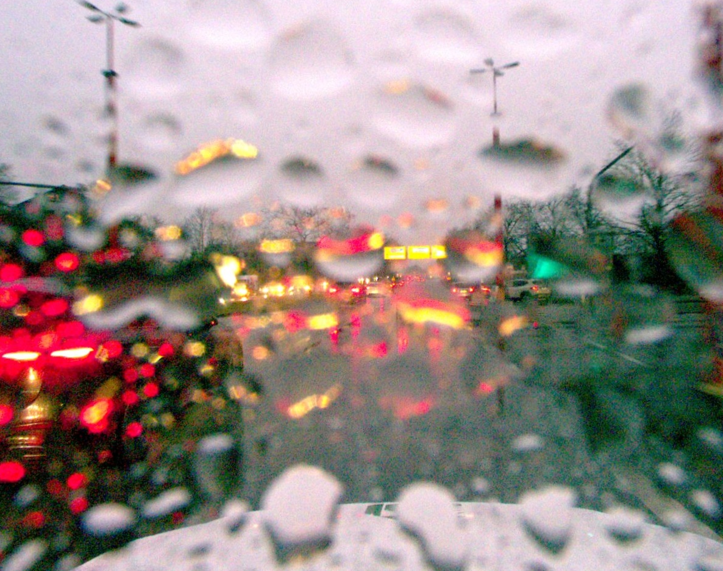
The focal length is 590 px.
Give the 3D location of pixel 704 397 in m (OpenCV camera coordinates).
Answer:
(3.72, 1.18, 6.13)

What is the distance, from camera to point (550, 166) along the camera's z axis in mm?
29876

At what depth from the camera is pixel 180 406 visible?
6.38 m

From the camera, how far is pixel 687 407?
628cm

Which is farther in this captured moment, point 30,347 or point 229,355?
point 229,355

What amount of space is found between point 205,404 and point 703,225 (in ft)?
21.8

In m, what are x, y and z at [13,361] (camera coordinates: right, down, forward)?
(-2.21, 0.48, 3.99)

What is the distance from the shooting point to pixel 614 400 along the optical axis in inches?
273

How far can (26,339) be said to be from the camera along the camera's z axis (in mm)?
3996

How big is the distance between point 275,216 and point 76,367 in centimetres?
5705

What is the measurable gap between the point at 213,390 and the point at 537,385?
4.40m

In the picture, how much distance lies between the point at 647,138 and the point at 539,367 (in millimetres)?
10555

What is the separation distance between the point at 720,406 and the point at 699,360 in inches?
21.3

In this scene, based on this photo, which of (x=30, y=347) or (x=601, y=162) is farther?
(x=601, y=162)

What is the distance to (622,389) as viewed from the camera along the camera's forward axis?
24.8 ft

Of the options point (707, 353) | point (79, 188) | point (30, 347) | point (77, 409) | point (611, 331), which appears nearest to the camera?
point (30, 347)

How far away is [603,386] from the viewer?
7.87 metres

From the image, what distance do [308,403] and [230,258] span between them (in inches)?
820

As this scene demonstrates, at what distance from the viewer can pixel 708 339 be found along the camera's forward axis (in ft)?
20.0

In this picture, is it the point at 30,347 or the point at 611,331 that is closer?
the point at 30,347

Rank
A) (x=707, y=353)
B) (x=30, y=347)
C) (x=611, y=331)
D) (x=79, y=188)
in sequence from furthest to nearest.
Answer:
(x=611, y=331) → (x=79, y=188) → (x=707, y=353) → (x=30, y=347)

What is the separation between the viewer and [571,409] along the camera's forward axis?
708 centimetres

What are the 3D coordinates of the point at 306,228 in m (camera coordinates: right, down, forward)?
(-5.16, -5.69, 59.56)
